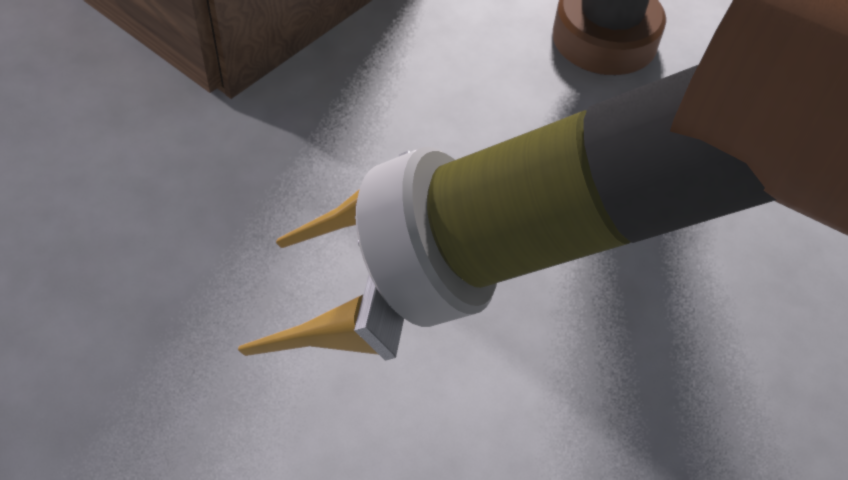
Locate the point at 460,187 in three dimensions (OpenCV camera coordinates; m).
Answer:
(0.013, -0.019, 0.331)

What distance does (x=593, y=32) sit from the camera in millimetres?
715

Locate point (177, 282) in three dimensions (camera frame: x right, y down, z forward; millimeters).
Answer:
(-163, 28, 604)

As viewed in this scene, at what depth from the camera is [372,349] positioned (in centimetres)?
34.4

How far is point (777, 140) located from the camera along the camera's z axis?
270 millimetres

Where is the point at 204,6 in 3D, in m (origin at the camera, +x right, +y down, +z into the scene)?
(-0.152, -0.162, 0.636)

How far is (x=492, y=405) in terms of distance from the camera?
563 mm

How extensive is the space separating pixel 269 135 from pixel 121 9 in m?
0.157

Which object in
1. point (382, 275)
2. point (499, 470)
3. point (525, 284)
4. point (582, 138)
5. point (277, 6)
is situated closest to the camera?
point (582, 138)

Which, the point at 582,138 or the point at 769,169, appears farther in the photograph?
the point at 582,138

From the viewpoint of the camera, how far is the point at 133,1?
0.685 m

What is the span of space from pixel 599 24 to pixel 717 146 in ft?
1.510

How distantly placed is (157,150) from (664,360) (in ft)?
1.266

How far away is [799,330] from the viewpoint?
606 millimetres

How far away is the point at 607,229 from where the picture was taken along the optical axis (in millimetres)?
311

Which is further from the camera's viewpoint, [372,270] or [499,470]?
[499,470]

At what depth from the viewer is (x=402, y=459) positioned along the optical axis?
0.540 metres

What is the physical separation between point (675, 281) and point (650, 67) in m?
0.209

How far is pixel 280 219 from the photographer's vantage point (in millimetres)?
638

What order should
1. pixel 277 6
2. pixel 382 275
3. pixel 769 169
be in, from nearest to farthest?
pixel 769 169, pixel 382 275, pixel 277 6

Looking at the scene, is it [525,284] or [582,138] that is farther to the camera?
[525,284]

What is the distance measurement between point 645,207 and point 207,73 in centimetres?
45.8
